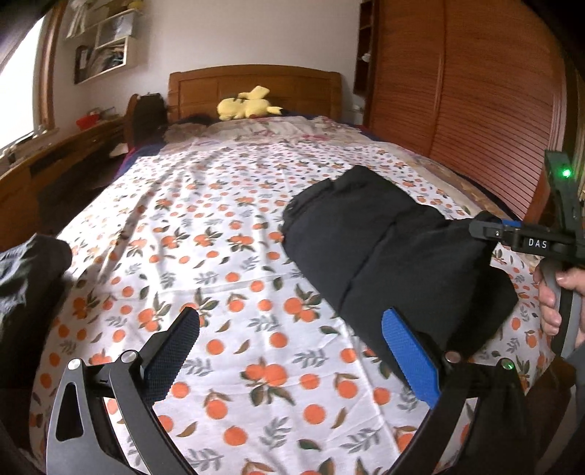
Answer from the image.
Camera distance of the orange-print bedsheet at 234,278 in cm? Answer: 31.6
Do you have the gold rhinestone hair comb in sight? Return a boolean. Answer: false
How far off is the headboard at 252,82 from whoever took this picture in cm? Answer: 147.1
